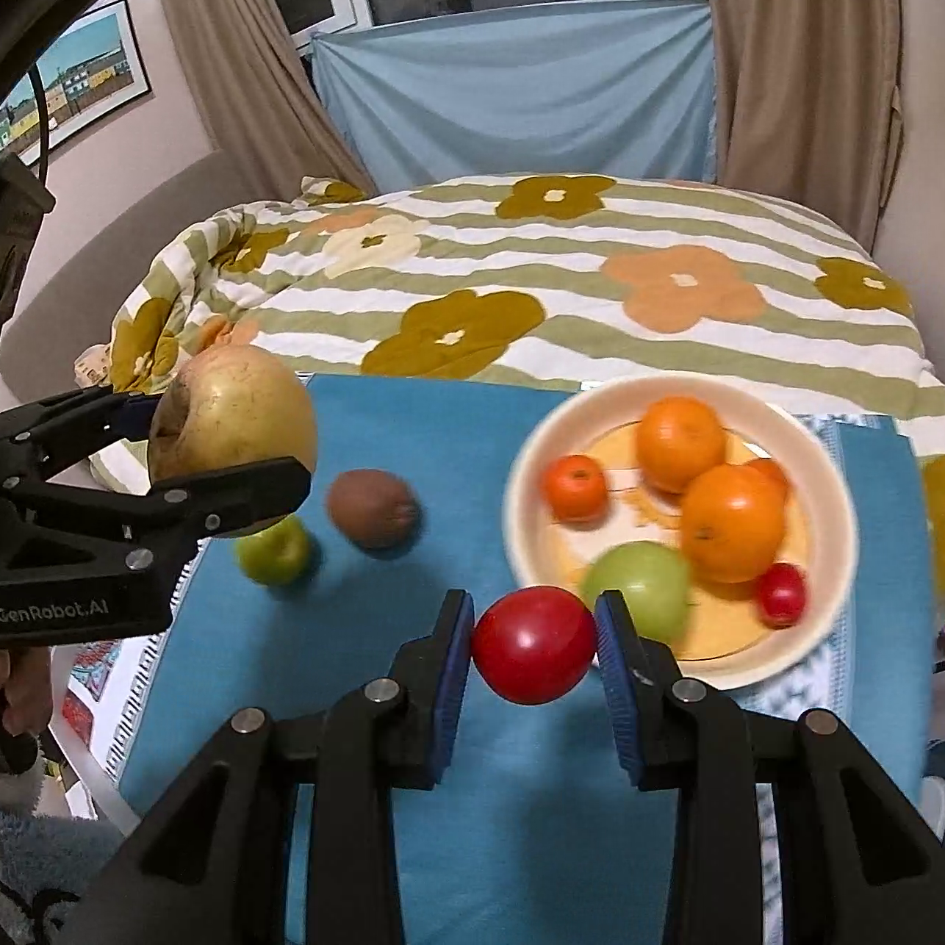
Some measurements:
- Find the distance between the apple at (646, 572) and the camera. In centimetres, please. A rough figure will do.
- Close to 19 centimetres.
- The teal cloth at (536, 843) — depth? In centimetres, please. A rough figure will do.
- 18 centimetres from the camera.
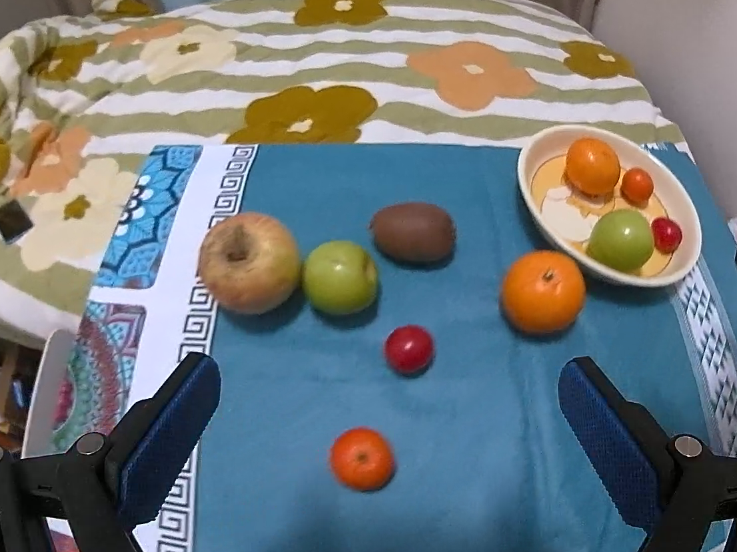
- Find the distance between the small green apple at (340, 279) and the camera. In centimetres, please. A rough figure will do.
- Close to 26 centimetres.
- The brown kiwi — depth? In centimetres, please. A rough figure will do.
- 31 centimetres from the camera.
